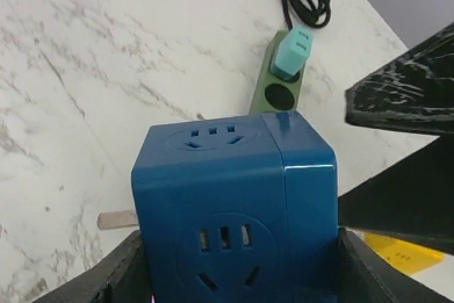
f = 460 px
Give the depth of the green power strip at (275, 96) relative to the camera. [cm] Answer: 50.8 centimeters
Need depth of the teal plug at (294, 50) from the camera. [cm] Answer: 48.5 centimeters
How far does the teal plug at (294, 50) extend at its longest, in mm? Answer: 59 millimeters
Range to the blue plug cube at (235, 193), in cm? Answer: 12.7 centimeters
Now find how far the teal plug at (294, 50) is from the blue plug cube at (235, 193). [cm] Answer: 39.1 centimeters
